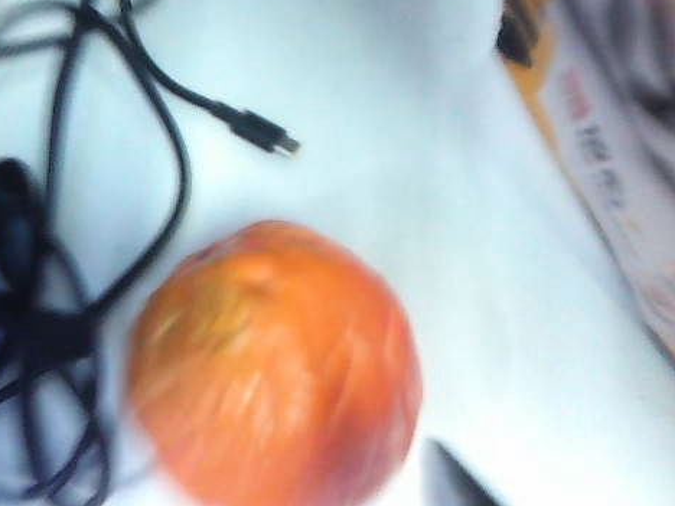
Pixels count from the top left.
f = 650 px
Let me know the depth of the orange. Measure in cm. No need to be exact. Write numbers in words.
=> Fourteen centimetres.
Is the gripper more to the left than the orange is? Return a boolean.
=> True
